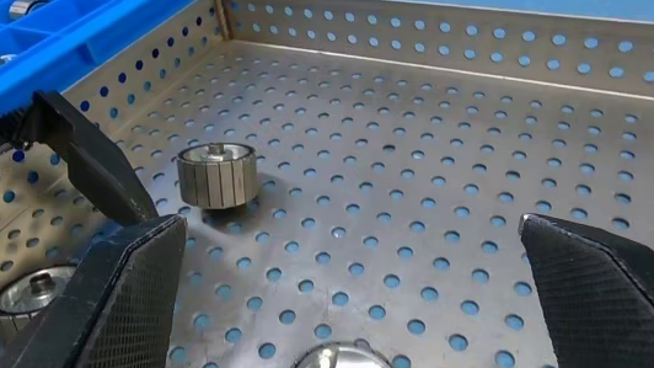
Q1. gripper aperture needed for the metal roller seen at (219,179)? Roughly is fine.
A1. ~3 cm

